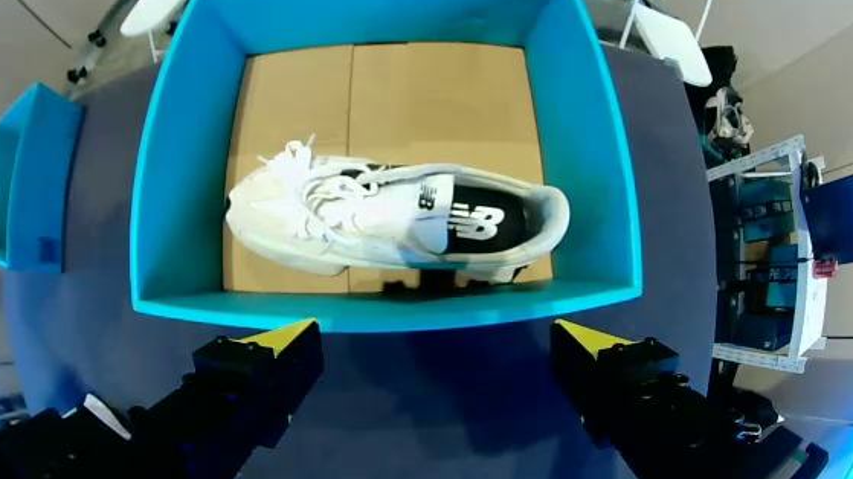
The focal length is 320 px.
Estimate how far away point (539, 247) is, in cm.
21.5
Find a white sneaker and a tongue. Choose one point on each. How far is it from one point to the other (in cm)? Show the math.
White sneaker: at (325, 215), depth ≈ 22.4 cm
Tongue: at (406, 211), depth ≈ 21.1 cm
Difference across the image ≈ 6.1 cm
Depth difference = 22.4 − 21.1 = 1.3 cm
Straight-line distance = √(difference across the image² + depth difference²) = √(6.1² + 1.3²) = 6.2 cm
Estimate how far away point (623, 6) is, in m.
1.482
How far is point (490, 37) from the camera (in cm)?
34.5
